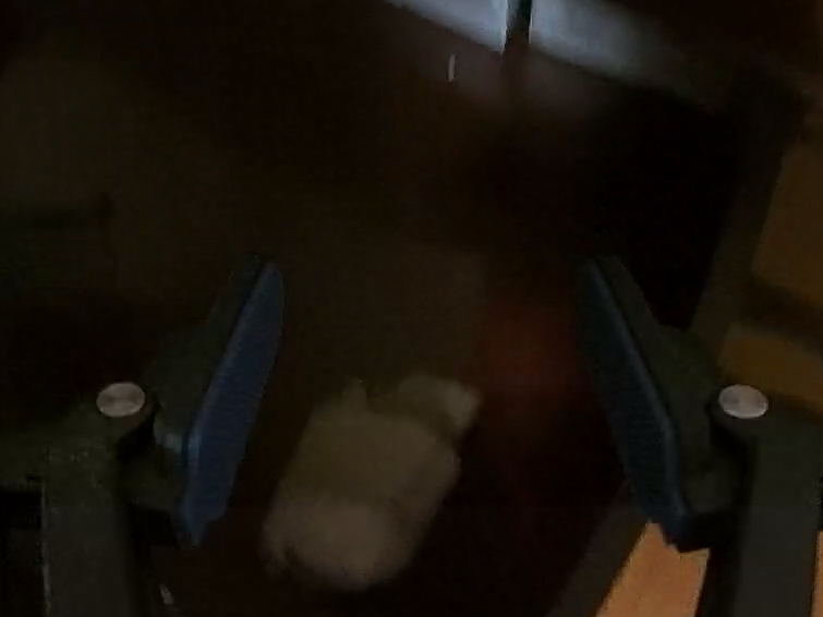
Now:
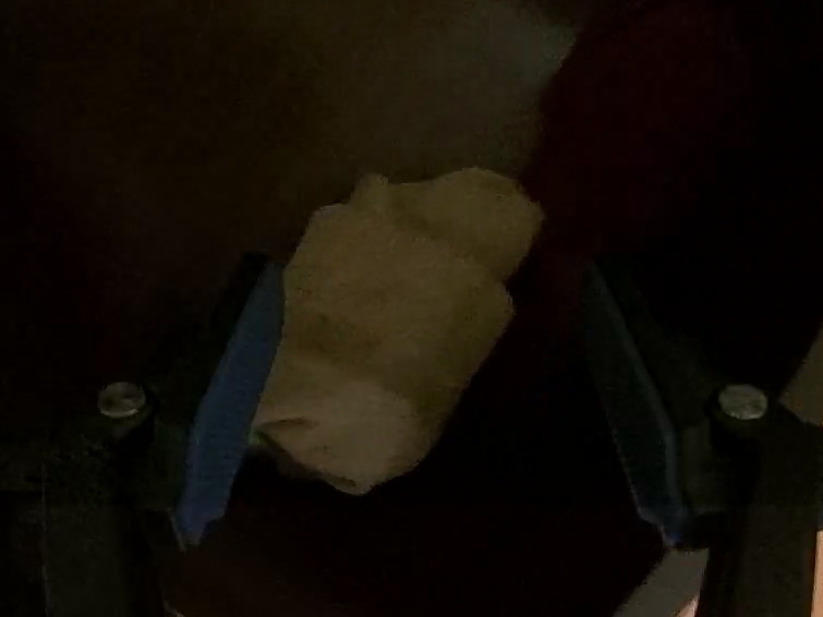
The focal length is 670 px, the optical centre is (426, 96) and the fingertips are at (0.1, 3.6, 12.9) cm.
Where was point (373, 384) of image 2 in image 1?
[361, 508]
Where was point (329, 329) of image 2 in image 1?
[329, 473]
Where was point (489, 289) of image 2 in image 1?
[443, 451]
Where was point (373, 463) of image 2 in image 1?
[370, 568]
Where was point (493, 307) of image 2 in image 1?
[446, 465]
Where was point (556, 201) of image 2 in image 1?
[487, 385]
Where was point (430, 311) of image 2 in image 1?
[401, 464]
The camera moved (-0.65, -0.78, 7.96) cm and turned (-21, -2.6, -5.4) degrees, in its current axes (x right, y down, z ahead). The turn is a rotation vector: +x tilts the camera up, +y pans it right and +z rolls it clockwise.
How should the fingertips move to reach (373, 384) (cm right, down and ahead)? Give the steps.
Same point in image 1: (361, 508)
Lens distortion: too large to triangulate
Depth by eye ≈ 13.3 cm
Right of the camera ≈ -1.1 cm
Down from the camera ≈ 6.1 cm
From the fingertips = (right, down, depth) - fingertips = (-1.1, 6.1, 13.3) - (0.1, 3.6, 12.9) = (-1.2, 2.5, 0.4) cm
Between the fingers? no
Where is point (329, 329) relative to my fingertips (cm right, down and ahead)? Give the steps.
Same point in image 1: (329, 473)
Lens distortion: too large to triangulate
Depth by eye ≈ 13.8 cm
Right of the camera ≈ -2.1 cm
Down from the camera ≈ 5.0 cm
From the fingertips = (right, down, depth) - fingertips = (-2.1, 5.0, 13.8) - (0.1, 3.6, 12.9) = (-2.2, 1.4, 0.9) cm
Between the fingers? maybe
